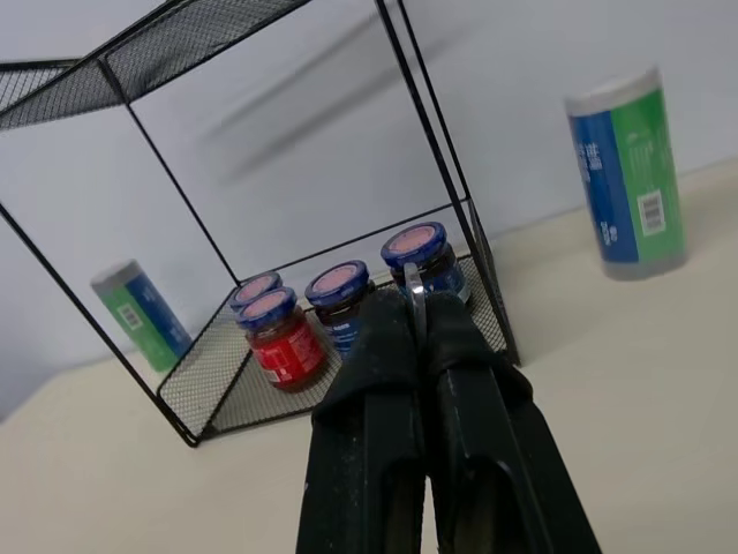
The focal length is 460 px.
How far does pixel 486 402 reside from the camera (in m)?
0.061

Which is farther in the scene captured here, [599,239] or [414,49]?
[414,49]

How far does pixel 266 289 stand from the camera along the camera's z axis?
43.4 cm

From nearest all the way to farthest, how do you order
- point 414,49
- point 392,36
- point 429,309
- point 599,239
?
point 429,309 < point 392,36 < point 599,239 < point 414,49

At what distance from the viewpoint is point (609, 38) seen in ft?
1.290

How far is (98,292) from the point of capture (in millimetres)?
518

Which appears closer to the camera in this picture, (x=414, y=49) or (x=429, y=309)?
(x=429, y=309)

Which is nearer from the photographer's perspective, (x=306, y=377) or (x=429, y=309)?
(x=429, y=309)

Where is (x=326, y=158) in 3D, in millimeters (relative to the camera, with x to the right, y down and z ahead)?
(-41, -130, 496)

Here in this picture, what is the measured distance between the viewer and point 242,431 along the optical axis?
15.53 inches

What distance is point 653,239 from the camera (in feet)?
1.053

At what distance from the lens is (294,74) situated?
459 mm

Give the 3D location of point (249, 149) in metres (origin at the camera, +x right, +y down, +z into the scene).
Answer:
(-0.129, -0.144, 0.509)

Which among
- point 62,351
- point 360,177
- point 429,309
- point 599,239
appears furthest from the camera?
point 62,351

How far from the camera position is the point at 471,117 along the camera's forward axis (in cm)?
44.6

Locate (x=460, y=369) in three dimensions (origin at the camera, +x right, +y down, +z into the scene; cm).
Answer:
(1.4, 1.4, 6.7)

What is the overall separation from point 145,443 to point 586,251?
0.455m

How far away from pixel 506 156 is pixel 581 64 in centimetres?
10.1

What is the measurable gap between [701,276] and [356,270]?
24.9 cm

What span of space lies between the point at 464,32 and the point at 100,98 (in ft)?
1.058

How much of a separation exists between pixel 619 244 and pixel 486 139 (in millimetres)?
180

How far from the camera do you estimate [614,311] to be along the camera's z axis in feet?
1.060

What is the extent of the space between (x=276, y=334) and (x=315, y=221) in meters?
0.190
